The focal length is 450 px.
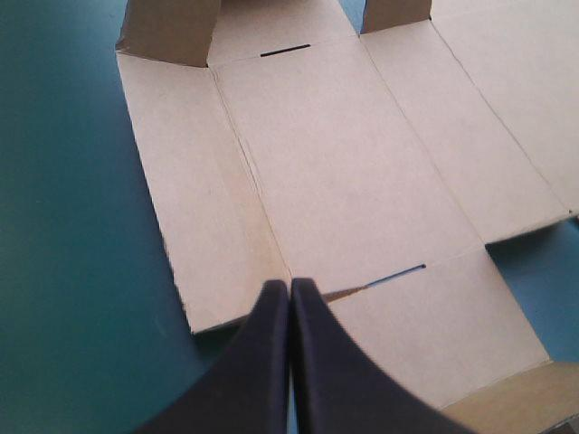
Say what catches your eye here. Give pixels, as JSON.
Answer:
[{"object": "box", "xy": [345, 164]}]

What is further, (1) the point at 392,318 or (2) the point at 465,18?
(2) the point at 465,18

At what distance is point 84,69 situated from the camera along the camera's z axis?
0.456 meters

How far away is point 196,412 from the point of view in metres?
0.063

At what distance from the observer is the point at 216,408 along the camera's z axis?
0.064m

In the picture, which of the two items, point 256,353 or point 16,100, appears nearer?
point 256,353

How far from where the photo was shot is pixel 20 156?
401mm

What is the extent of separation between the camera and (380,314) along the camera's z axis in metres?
0.355

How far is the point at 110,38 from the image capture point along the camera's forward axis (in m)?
0.480

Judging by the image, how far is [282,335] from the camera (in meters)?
0.089

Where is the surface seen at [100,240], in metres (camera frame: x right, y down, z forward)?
(-0.152, 0.038, 0.371)

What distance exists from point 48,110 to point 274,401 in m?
0.439

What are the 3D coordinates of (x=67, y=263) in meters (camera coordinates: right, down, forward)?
(-0.173, 0.055, 0.359)

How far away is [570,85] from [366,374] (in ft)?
1.688

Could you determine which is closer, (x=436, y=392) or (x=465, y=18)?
(x=436, y=392)

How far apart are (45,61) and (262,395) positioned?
19.06 inches

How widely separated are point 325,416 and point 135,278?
324mm

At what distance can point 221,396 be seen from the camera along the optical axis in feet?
0.222
